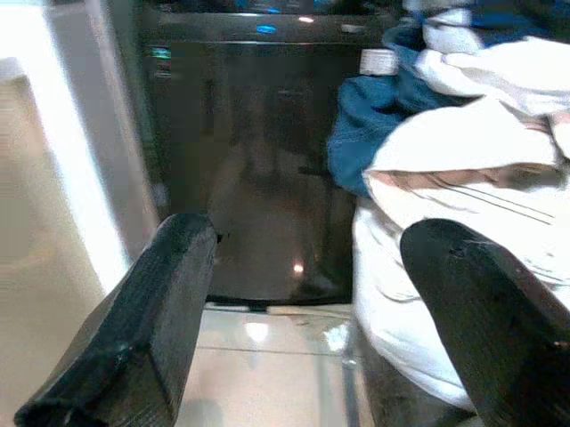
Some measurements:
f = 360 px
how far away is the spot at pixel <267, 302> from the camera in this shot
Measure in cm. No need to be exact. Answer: Maybe 98 centimetres.
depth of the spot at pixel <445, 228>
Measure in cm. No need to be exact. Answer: About 9 centimetres from the camera.
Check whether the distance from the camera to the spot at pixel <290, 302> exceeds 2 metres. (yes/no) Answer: No
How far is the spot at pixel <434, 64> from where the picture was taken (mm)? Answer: About 290 millimetres from the camera.
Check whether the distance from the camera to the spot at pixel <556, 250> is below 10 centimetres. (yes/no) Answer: No
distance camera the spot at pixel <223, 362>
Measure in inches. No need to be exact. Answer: The spot at pixel <223, 362> sits about 35 inches away.
